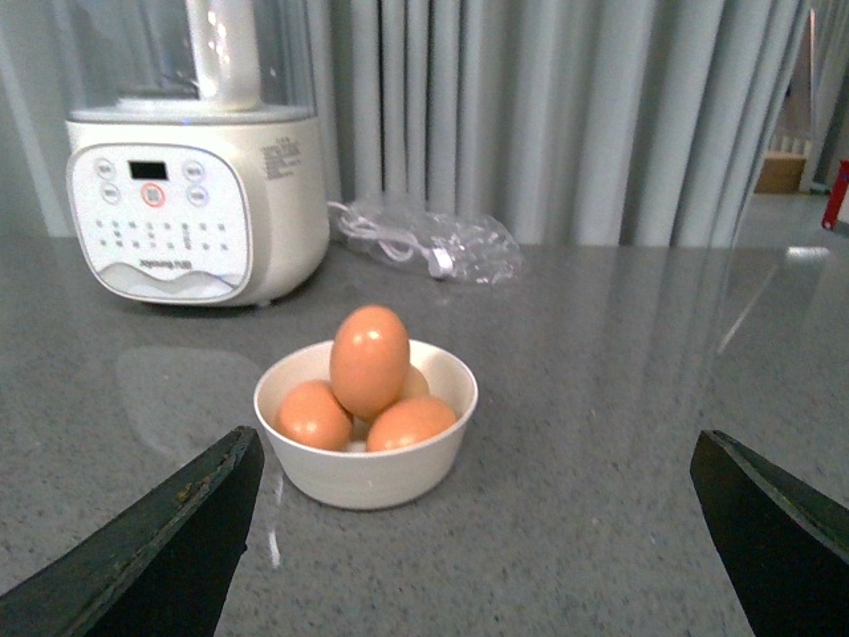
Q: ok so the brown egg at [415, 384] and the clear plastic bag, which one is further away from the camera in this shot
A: The clear plastic bag.
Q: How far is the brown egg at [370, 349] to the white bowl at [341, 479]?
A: About 66 mm.
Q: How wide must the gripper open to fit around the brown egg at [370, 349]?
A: About 41 mm.
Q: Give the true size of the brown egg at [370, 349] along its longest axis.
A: About 61 mm.
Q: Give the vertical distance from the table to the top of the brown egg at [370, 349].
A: About 86 mm.
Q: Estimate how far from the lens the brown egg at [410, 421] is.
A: About 267 mm.
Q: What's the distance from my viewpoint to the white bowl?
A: About 248 mm.
